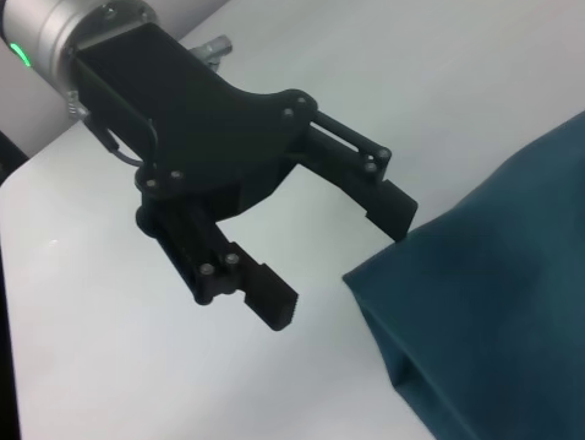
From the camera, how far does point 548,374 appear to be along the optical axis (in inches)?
11.08

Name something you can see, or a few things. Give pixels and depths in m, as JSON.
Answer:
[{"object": "shirt", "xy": [534, 319], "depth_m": 0.289}]

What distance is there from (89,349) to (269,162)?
29.9 cm

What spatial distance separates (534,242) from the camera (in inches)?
11.72

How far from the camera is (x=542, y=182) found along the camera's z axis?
31.0cm

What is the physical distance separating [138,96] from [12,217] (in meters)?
0.486

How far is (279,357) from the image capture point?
0.429 metres

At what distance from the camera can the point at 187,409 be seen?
44.0 centimetres

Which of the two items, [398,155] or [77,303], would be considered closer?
[398,155]

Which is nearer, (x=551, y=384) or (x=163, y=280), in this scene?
(x=551, y=384)

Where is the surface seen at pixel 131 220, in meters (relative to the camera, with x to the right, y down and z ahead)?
(-0.132, 0.000, 0.606)

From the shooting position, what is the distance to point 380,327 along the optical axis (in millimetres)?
352

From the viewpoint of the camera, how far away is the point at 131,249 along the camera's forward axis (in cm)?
57.8

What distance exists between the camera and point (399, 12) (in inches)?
23.37

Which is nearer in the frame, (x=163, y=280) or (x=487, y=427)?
(x=487, y=427)

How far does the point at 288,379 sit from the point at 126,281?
190mm

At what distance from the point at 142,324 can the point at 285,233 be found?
12.0 centimetres

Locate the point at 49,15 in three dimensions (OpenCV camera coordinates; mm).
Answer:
(-101, -85, 307)
